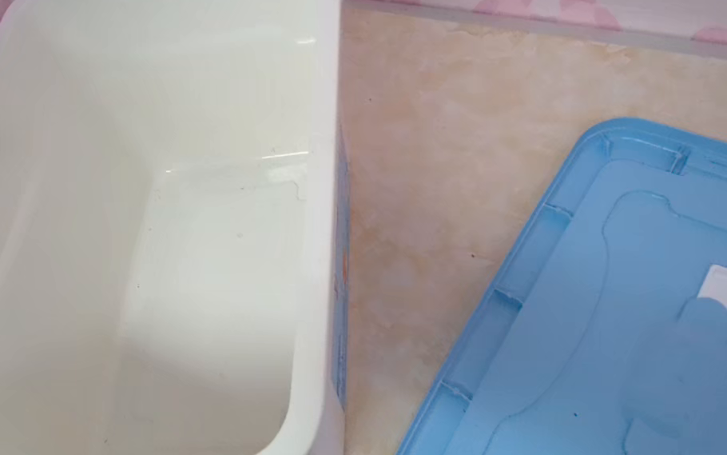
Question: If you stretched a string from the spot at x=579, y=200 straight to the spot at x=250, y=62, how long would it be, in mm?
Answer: The distance is about 262 millimeters.

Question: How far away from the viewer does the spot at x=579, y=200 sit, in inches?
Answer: Depth: 16.2 inches.

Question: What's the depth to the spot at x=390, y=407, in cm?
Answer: Somewhere near 35.3 centimeters.

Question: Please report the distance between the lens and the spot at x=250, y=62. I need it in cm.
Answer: The camera is 40.9 centimeters from the spot at x=250, y=62.

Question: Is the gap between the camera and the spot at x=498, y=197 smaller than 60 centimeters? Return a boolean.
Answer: true

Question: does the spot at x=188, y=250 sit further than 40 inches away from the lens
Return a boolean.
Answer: false

